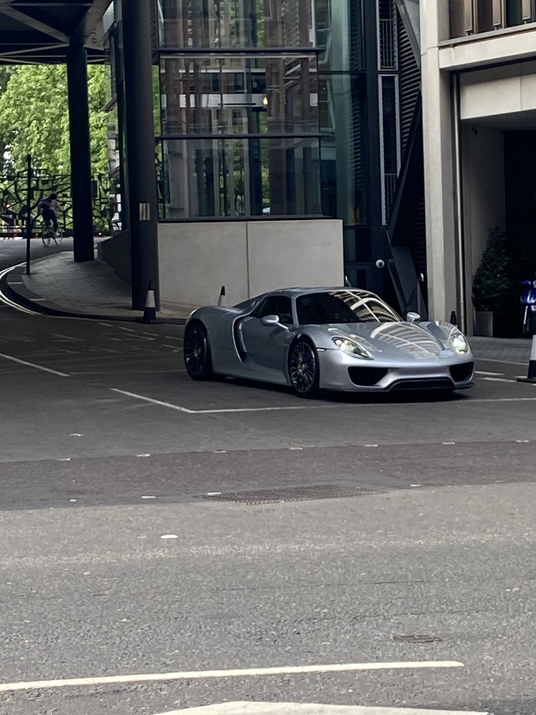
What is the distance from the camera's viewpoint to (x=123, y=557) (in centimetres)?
863

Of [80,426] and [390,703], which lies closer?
[390,703]

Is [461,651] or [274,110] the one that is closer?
[461,651]

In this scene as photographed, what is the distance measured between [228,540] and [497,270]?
2571 cm

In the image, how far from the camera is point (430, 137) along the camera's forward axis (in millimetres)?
34379

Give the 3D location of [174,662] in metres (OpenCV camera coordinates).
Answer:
(-0.35, 1.15, 6.19)

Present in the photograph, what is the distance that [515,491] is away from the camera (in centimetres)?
1081

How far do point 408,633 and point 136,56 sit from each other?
1439 inches

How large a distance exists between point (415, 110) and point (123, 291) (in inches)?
471

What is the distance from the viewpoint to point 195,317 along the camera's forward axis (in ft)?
68.6

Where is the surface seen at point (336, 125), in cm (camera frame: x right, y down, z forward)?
(201, -682, 4786)

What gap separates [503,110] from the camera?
3283 centimetres

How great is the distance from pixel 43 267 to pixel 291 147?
1466 cm

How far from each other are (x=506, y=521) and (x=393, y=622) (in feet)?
9.37

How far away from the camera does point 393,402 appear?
17.9 meters

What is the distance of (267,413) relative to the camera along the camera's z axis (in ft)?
54.6

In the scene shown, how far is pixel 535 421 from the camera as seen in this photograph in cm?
1538

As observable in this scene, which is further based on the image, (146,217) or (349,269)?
(349,269)

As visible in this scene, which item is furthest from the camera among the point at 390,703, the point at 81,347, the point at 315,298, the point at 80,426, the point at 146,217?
the point at 146,217

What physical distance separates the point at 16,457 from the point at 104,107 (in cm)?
6186

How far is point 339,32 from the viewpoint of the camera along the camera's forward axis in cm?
4813

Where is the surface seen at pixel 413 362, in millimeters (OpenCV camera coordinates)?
(1569, 53, 17484)

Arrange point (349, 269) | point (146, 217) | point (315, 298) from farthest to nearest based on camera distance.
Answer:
point (349, 269) → point (146, 217) → point (315, 298)
